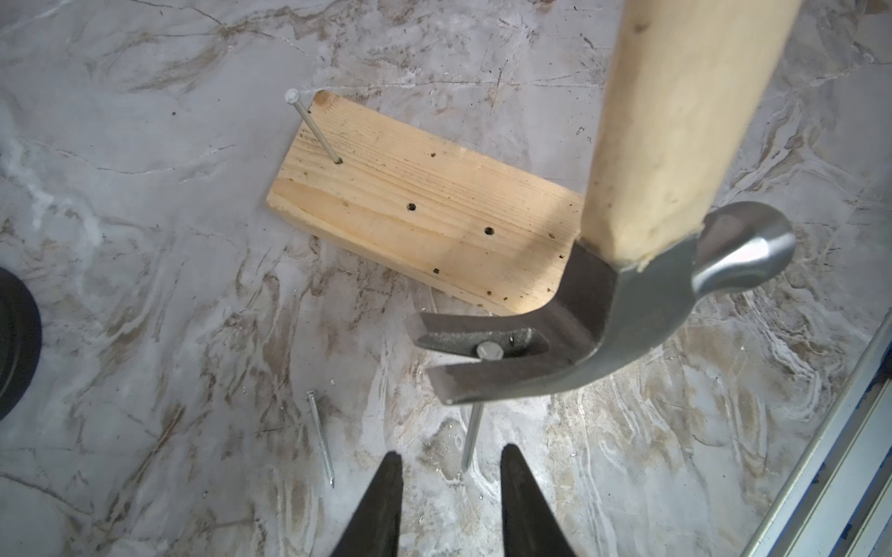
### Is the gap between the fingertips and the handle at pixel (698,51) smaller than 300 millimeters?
Yes

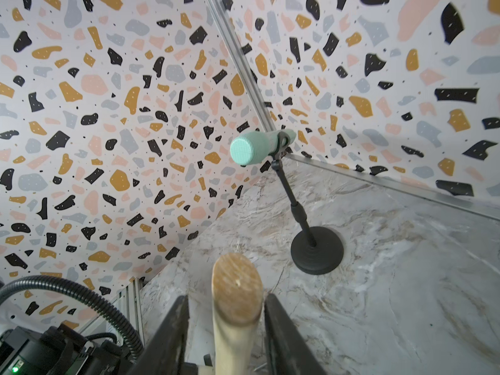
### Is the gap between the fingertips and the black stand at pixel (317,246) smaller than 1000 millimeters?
Yes

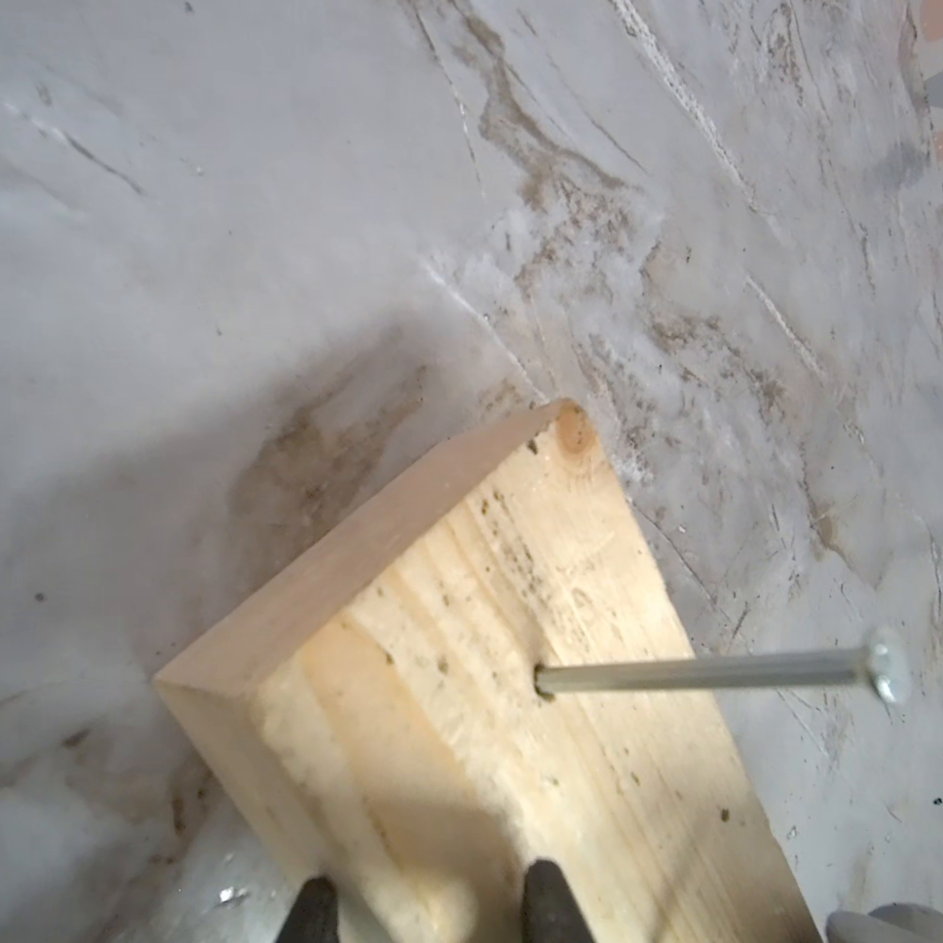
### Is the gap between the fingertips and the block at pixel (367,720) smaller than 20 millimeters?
No

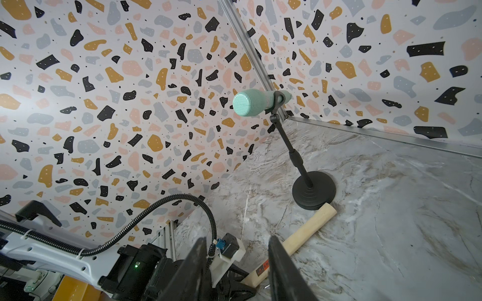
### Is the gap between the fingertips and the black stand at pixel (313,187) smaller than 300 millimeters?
No

